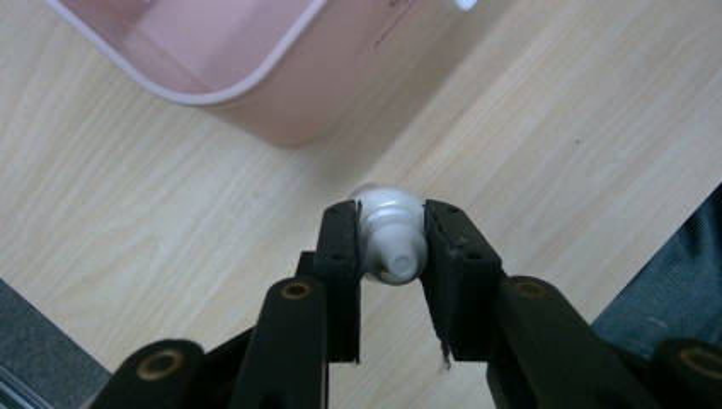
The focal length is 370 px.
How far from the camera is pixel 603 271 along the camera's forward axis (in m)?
0.230

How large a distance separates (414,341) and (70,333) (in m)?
0.216

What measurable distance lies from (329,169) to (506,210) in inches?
4.41

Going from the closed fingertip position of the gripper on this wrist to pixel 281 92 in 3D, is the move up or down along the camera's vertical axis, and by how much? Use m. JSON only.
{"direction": "up", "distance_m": 0.044}

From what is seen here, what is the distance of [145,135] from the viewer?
0.741 ft

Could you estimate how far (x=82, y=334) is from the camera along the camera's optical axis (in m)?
0.230

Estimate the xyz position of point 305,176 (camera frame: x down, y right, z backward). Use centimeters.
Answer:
(-1.8, -3.4, -22.7)

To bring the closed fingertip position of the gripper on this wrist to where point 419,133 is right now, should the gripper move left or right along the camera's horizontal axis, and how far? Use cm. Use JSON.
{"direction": "right", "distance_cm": 2.6}

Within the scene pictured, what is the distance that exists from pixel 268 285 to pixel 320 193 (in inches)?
2.59

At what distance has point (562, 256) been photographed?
22.9 centimetres

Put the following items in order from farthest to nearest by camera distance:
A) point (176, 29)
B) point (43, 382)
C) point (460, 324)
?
point (43, 382) → point (176, 29) → point (460, 324)

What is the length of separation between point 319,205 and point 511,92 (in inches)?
5.38

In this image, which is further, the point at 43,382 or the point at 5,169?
the point at 43,382

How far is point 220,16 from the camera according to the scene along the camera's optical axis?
222 millimetres

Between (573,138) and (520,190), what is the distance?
0.045 metres

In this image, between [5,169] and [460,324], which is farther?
[5,169]

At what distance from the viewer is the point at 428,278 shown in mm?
100

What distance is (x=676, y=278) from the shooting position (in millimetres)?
269

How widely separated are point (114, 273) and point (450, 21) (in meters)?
0.259

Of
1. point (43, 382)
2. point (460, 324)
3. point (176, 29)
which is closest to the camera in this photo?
point (460, 324)

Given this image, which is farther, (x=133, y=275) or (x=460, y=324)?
(x=133, y=275)

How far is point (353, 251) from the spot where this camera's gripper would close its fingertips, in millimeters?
33

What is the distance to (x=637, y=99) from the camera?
226mm

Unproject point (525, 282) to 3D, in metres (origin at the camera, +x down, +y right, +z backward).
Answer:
(0.015, 0.033, -0.074)

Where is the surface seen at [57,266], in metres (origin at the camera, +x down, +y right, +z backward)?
(0.038, -0.189, -0.228)

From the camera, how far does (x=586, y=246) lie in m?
0.229

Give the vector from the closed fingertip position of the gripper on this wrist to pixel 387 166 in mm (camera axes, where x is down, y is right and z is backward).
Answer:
(-31, 7, -113)
